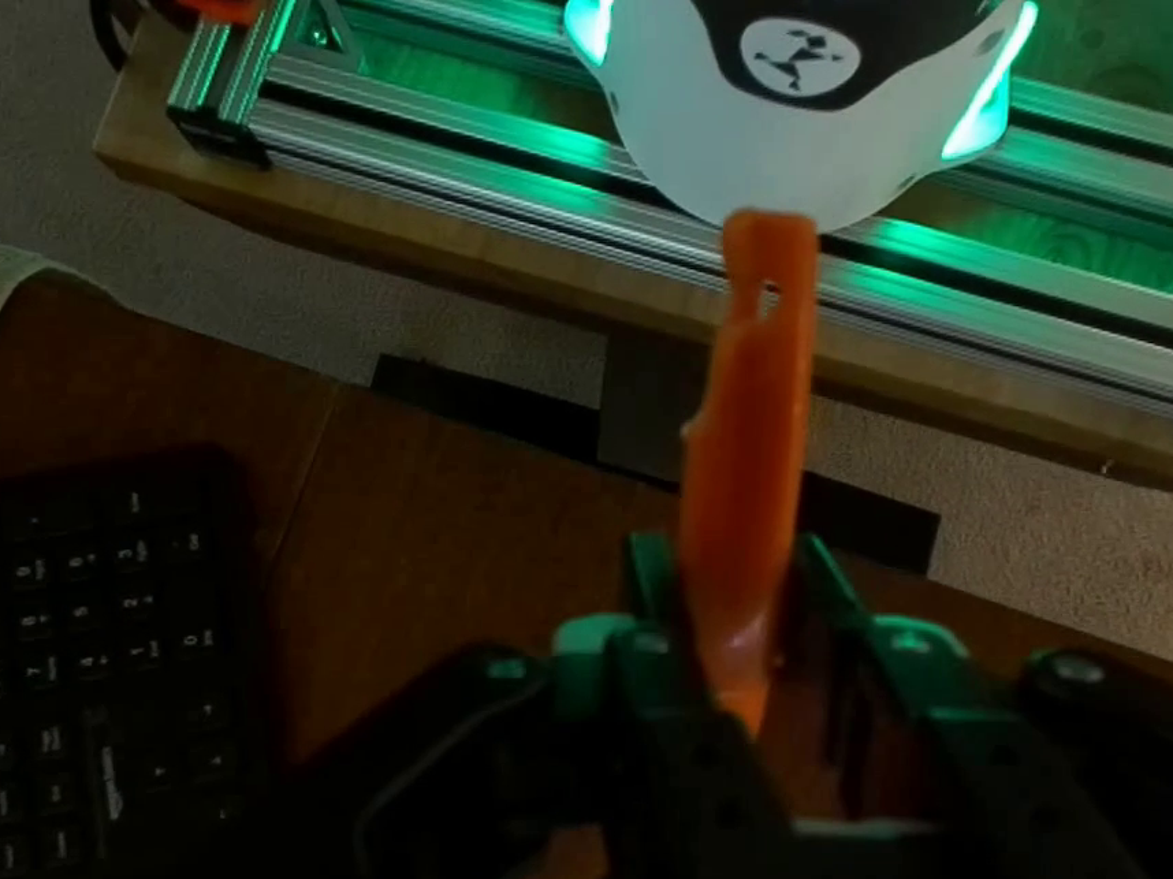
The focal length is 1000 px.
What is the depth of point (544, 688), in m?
0.119
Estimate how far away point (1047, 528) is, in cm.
111.8
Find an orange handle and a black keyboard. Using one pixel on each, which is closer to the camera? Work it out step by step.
Orange handle: pixel (748, 428), depth ≈ 15.3 cm
Black keyboard: pixel (79, 589), depth ≈ 38.5 cm
Depths: 15.3 < 38.5
Closer: orange handle
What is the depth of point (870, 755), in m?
0.122
